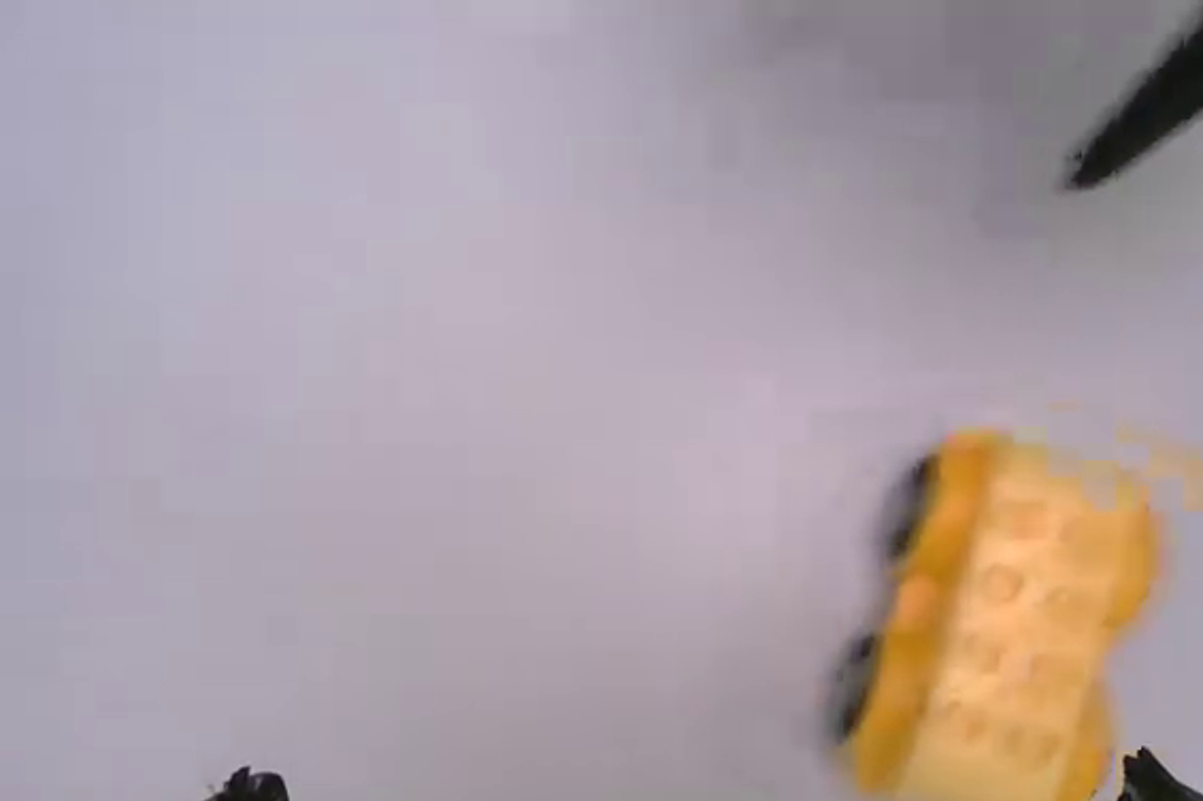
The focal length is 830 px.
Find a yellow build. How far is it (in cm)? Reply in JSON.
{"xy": [978, 718], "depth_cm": 18.4}
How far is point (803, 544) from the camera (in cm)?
23.0
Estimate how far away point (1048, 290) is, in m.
0.234
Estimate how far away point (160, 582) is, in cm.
23.9
